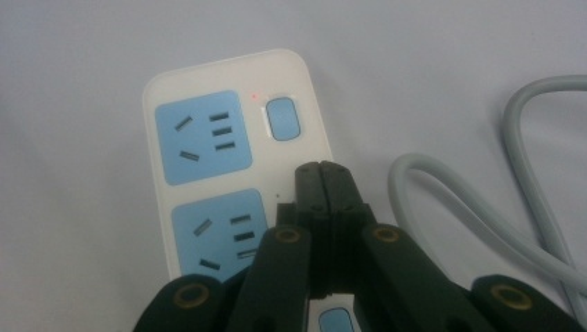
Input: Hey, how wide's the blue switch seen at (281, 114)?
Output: 1.1 cm
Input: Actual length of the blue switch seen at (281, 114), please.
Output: 1.8 cm
